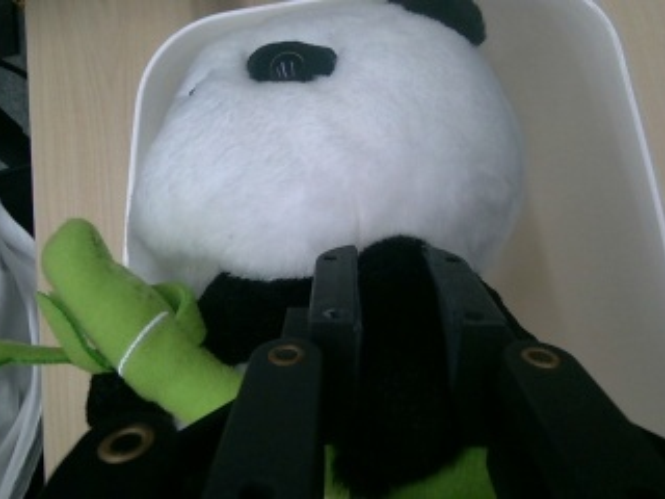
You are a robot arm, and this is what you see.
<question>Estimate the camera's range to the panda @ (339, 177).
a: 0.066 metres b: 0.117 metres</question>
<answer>b: 0.117 metres</answer>
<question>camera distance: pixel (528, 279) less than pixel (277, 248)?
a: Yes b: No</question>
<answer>b: No</answer>
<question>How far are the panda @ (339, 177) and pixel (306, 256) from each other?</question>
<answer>0.022 metres</answer>
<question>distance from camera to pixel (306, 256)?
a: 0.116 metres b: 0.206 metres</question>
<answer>a: 0.116 metres</answer>
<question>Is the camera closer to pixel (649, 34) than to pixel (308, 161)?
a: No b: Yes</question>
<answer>a: No</answer>
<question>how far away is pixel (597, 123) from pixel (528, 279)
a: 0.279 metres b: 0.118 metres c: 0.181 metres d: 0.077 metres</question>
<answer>b: 0.118 metres</answer>
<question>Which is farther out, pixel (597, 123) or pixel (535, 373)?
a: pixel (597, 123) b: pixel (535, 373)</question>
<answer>a: pixel (597, 123)</answer>
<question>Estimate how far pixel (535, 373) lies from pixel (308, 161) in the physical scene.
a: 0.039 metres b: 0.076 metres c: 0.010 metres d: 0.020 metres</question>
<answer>b: 0.076 metres</answer>
